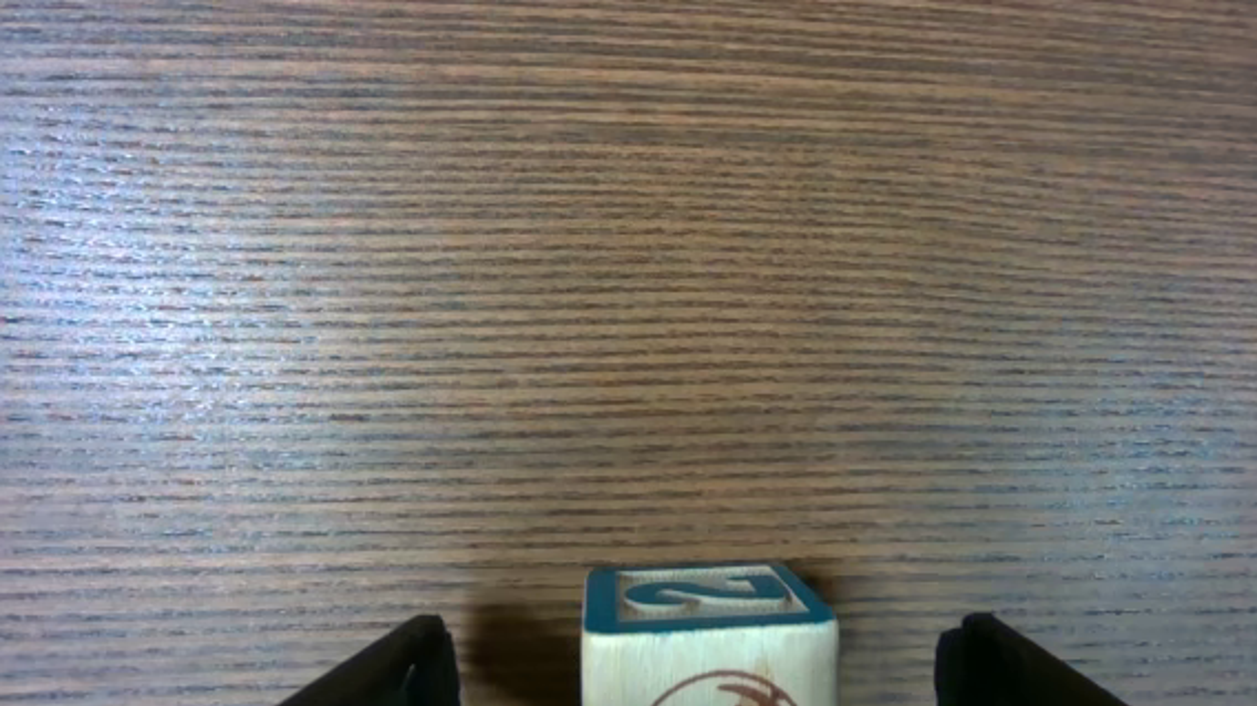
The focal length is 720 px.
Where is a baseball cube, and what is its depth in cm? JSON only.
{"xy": [711, 638], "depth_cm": 7.9}
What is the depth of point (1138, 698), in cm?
11.8
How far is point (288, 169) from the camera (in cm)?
10.2
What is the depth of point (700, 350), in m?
0.109
